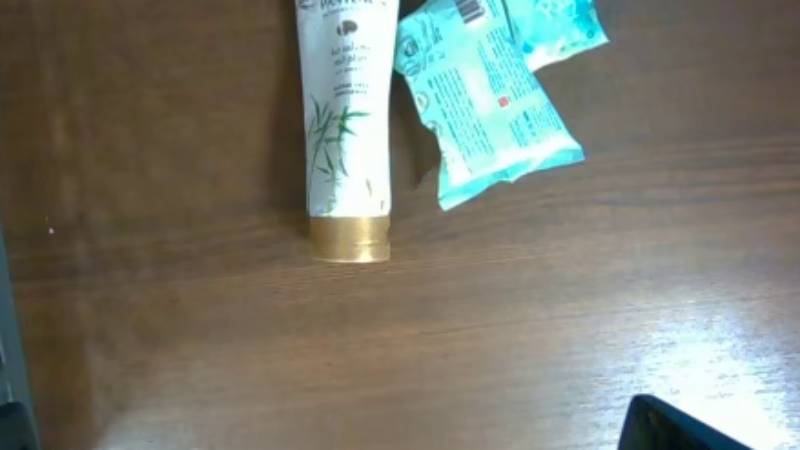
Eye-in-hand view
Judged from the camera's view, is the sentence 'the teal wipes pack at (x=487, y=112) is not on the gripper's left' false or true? True.
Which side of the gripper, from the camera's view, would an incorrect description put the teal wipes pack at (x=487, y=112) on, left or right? Left.
